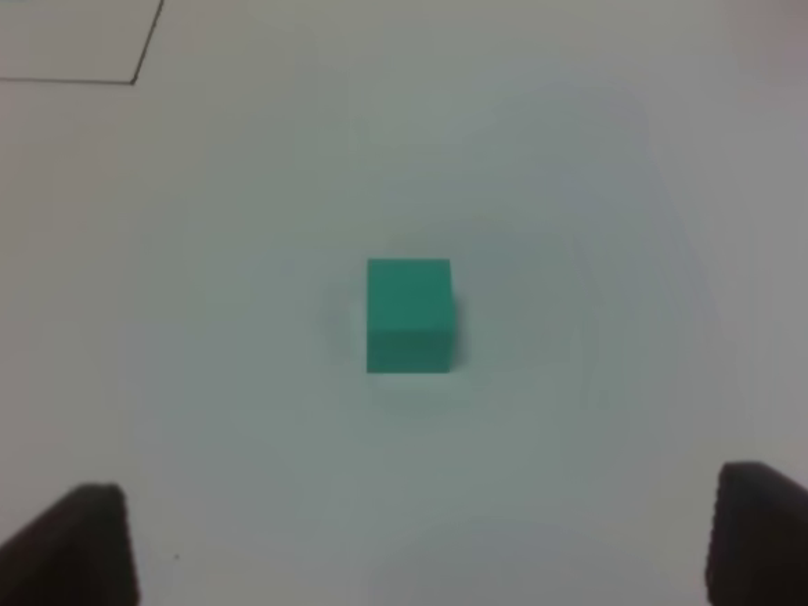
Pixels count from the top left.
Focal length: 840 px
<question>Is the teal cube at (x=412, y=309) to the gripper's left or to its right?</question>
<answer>Right.</answer>
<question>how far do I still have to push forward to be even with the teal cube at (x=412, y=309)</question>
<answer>~0.256 metres.</answer>
